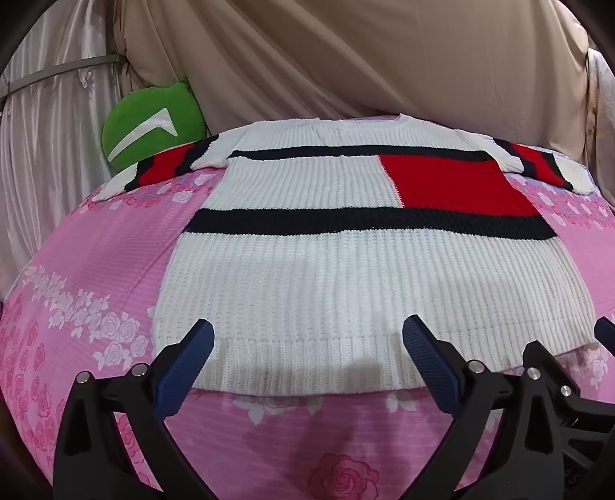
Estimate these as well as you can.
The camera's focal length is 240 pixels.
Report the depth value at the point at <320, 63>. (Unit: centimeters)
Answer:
44.9 centimeters from the camera.
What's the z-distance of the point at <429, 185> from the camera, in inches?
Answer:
Roughly 11.2 inches.
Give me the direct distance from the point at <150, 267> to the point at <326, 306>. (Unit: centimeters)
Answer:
I'd say 20.7 centimeters.
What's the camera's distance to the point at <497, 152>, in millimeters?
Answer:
I'd estimate 358 millimeters.
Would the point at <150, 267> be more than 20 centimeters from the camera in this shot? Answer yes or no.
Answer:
yes
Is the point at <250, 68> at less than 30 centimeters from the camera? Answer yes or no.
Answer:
no
